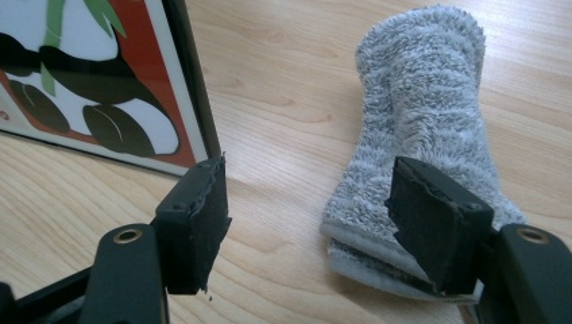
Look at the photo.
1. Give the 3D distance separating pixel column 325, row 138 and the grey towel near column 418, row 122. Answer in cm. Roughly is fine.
Close to 8 centimeters.
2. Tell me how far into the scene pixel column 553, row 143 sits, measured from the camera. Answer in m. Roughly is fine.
About 0.19 meters.
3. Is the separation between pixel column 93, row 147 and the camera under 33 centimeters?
Yes
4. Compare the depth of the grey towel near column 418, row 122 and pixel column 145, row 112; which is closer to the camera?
The grey towel near column 418, row 122 is nearer.
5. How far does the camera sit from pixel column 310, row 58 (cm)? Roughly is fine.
Somewhere near 25 centimeters.
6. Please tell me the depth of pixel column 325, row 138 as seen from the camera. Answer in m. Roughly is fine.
Roughly 0.21 meters.
